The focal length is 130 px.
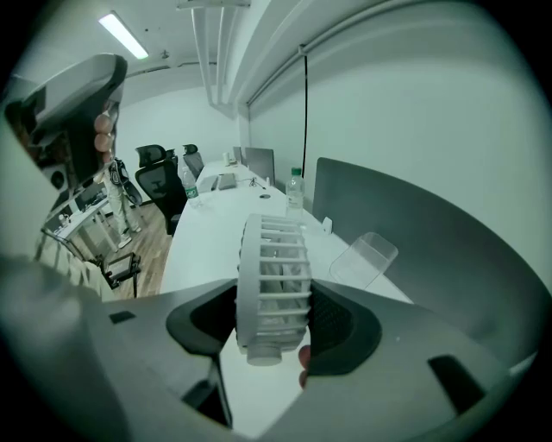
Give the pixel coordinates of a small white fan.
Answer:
(274, 277)

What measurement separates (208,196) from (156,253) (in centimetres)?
137.4

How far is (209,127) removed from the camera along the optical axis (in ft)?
7.803

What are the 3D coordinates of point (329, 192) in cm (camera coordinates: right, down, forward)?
(18.4, -8.0, 41.4)

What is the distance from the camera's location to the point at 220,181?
103.8 cm

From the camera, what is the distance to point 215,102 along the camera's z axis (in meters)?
2.155

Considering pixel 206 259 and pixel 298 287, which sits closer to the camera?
pixel 298 287

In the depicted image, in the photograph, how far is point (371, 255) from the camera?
0.263 meters

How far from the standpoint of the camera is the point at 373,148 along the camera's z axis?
1.472 ft

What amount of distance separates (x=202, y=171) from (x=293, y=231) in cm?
193.0

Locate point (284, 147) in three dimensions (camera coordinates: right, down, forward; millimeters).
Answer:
(96, -688, 1193)

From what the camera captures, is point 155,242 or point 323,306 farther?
point 155,242

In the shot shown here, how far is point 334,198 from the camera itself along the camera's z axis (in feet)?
1.318

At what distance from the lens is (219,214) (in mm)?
604

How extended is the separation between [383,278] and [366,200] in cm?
22.9

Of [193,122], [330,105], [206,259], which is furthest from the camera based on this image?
[193,122]

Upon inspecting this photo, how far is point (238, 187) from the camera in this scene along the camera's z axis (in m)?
0.926

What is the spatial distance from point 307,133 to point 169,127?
3.131m
